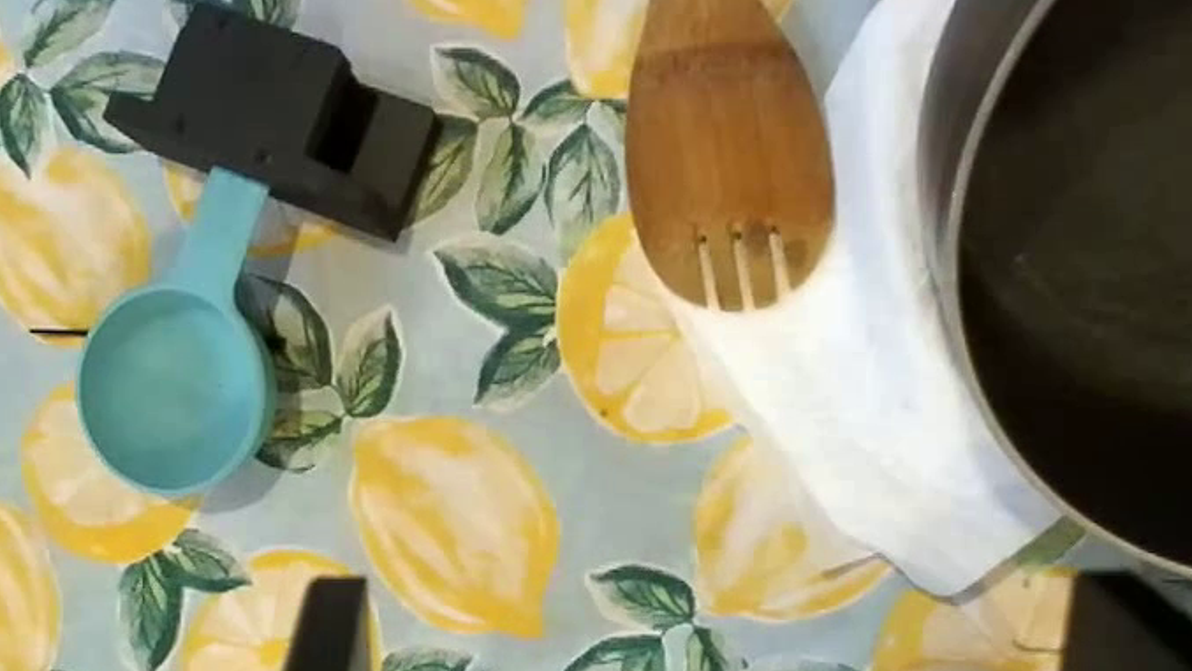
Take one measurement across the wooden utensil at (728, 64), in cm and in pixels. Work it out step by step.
Real span ~ 5.1 cm
Edge pixels: (634, 64), (800, 64)
Span in pixels = 800 - 634 = 166 px
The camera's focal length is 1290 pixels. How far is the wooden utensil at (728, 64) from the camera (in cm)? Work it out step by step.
Depth = focal length * real span / span in pixels = 1290 * 5.1 / 166 = 39.6 cm
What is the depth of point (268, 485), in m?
0.47
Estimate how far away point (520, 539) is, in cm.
44.1
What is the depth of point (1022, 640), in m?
0.40
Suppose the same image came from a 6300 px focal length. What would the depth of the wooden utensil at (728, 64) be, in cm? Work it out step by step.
Depth = focal length * real span / span in pixels = 6300 * 5.1 / 166 = 193.6 cm
